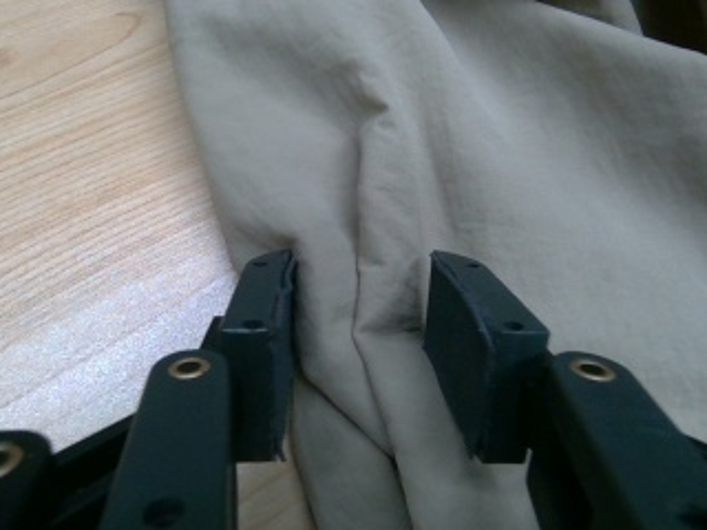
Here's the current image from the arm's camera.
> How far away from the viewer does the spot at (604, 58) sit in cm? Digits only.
13.2
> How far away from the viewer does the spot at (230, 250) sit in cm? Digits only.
10.4
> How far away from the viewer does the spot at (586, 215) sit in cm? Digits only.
12.0
